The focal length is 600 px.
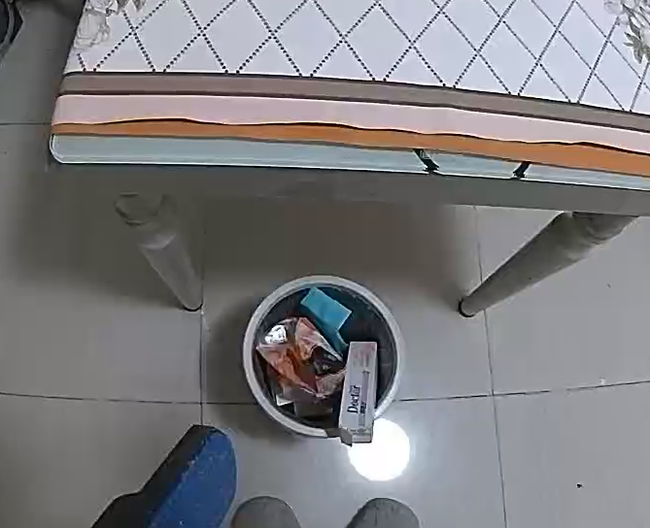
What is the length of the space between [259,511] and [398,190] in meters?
0.702

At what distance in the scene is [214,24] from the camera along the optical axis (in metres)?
0.507

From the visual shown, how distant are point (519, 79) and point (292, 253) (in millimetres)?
710

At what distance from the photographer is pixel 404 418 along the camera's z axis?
1115 mm

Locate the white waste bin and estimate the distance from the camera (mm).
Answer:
[324, 355], 951 mm

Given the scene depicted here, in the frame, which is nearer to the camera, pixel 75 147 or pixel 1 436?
pixel 75 147

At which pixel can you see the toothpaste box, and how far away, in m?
(358, 389), 0.887 m

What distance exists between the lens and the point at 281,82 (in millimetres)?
490

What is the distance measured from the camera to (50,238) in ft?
3.657

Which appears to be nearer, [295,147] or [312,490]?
[295,147]

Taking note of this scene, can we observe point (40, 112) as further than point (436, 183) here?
Yes

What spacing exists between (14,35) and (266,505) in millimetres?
1223

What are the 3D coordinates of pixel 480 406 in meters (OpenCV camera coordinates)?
(0.302, 0.286, 1.139)

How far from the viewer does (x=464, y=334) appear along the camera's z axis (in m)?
1.179

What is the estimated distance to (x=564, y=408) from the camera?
1156 millimetres

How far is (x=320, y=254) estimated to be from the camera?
1181mm

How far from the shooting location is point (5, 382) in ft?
3.342

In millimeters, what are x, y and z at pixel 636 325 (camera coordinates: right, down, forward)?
(706, 147, 1228)

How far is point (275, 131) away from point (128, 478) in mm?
788

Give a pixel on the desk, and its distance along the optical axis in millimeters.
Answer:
(375, 6), 530 millimeters
